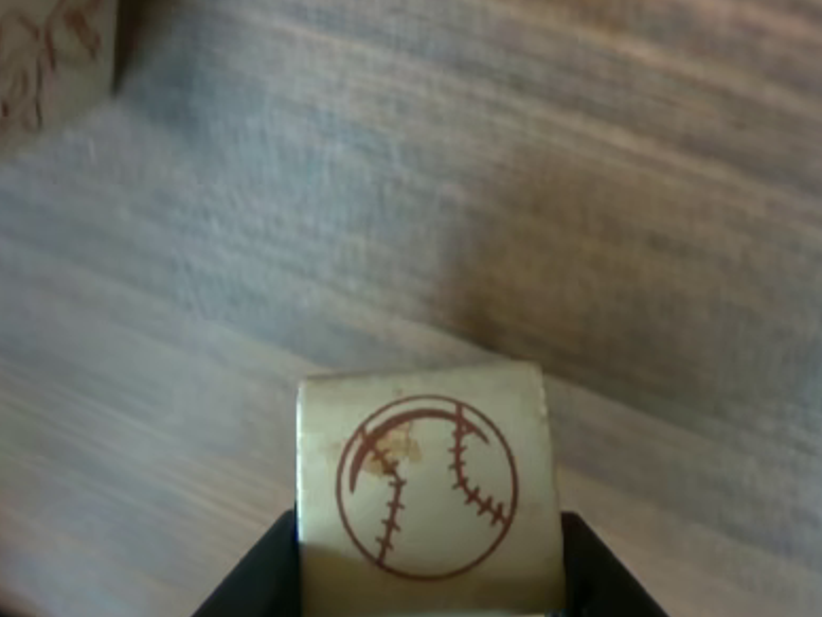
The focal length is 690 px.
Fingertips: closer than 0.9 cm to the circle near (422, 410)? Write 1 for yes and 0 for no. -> 0
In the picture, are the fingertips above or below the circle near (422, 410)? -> Below
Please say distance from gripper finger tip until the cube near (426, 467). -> About 0.7 in
